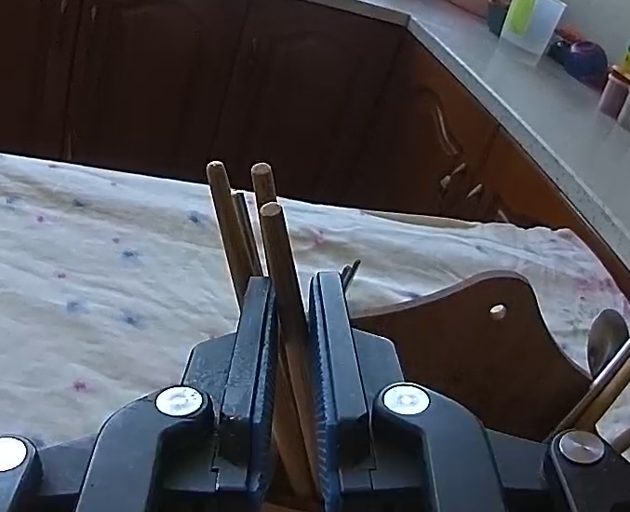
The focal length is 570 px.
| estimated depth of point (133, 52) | 118.3 centimetres. |
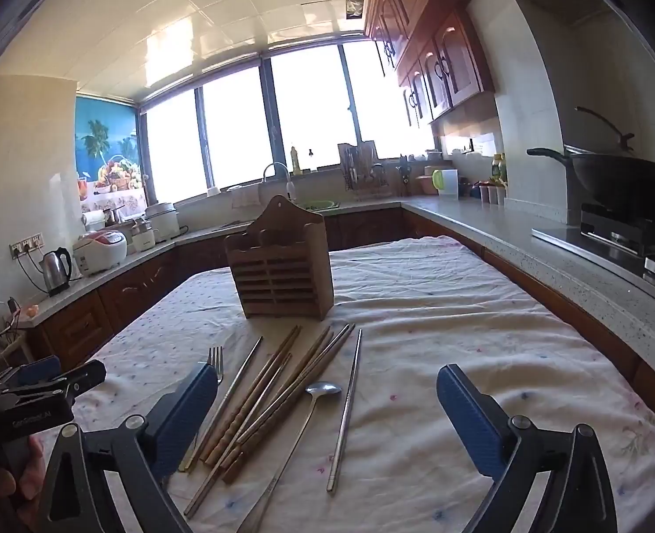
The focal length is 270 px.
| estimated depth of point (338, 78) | 193.1 centimetres. |
